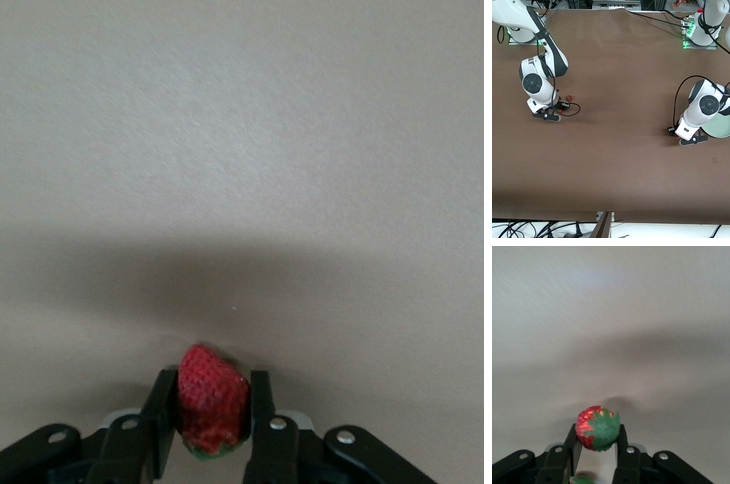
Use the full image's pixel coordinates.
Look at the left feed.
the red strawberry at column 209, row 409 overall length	3.6 cm
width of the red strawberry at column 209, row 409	2.6 cm
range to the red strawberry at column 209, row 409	13.5 cm
